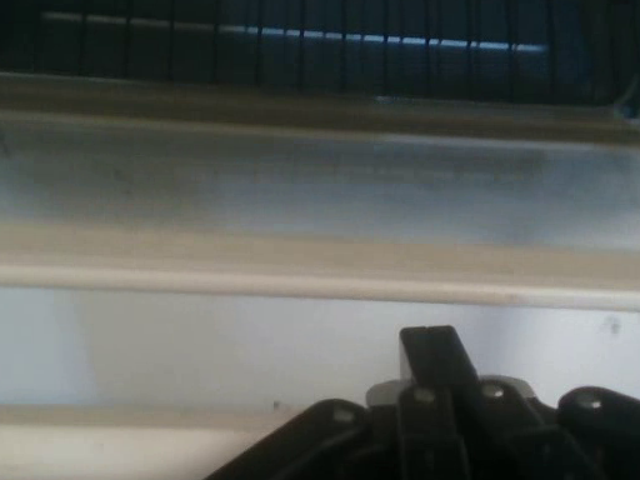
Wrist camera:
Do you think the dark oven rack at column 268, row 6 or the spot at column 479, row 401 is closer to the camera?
The spot at column 479, row 401.
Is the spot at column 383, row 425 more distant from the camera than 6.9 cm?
Yes.
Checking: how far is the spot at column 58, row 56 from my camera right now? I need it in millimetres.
389 mm.
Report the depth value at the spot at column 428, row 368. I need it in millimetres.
151 mm.
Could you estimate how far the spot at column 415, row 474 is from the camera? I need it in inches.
4.2 in.
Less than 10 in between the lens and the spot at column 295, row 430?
Yes.
